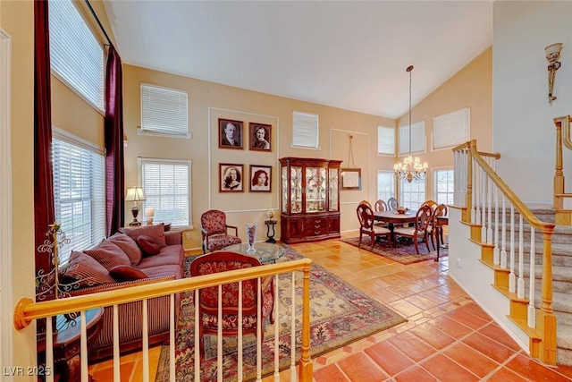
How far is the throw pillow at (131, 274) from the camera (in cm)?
196.7
